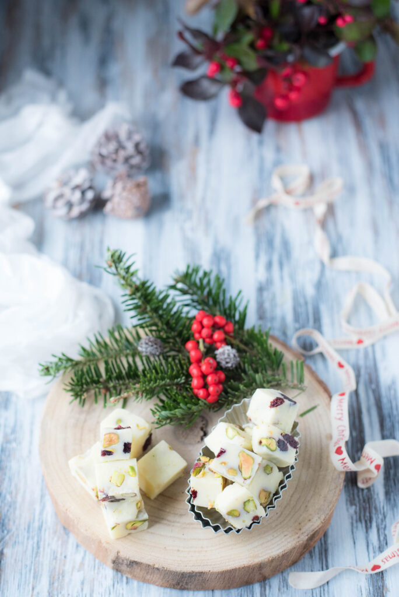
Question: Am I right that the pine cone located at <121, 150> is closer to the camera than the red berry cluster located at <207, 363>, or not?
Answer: no

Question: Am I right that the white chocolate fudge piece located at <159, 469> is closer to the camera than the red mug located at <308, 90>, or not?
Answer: yes

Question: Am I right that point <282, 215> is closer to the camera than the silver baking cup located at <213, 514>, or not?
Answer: no

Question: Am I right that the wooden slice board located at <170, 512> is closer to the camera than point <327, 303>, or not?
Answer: yes

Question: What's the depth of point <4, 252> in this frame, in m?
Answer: It's about 0.724 meters away.

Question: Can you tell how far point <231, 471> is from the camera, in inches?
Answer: Around 21.5 inches.

